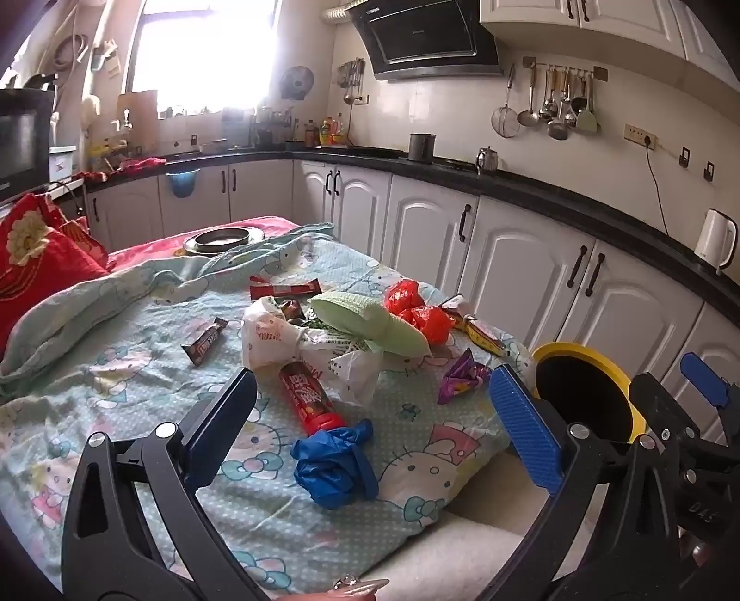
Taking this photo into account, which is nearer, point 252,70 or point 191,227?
point 191,227

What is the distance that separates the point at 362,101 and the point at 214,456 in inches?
88.01

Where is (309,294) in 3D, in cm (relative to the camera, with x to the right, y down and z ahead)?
(-9.4, -0.1, 44.0)

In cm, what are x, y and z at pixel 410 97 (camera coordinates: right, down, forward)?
(26.0, -123.5, 146.6)

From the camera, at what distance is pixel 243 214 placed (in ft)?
4.984

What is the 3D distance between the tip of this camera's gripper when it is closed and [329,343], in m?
0.128

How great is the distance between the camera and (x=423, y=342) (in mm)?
301

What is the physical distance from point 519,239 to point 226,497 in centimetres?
88.6

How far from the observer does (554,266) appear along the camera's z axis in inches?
27.52

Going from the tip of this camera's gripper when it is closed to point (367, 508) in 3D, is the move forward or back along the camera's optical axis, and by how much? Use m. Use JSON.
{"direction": "forward", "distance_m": 0.044}

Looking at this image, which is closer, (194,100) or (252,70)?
(194,100)

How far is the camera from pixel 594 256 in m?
0.591

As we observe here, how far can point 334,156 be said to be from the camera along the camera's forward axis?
1.256 m

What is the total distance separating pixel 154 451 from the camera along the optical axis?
51 millimetres

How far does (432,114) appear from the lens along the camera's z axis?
55.10 inches

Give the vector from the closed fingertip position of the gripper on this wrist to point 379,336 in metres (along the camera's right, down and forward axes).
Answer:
(0.009, 0.005, 0.141)

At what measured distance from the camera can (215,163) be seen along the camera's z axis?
127.1 cm

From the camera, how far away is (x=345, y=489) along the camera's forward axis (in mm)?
167

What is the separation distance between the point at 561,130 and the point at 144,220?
210.0cm

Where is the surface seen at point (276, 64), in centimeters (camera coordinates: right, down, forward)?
(-71.7, -178.1, 158.6)

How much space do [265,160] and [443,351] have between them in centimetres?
157.4

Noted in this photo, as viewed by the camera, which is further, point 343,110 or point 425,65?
point 343,110

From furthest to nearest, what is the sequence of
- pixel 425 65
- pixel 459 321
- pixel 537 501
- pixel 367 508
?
1. pixel 425 65
2. pixel 459 321
3. pixel 537 501
4. pixel 367 508

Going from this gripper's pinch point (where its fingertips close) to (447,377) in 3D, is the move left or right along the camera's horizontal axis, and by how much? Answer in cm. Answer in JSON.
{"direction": "right", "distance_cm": 8.4}

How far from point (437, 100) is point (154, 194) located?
1646 millimetres

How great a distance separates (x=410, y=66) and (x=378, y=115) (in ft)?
1.557

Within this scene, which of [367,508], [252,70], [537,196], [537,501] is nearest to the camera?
[367,508]
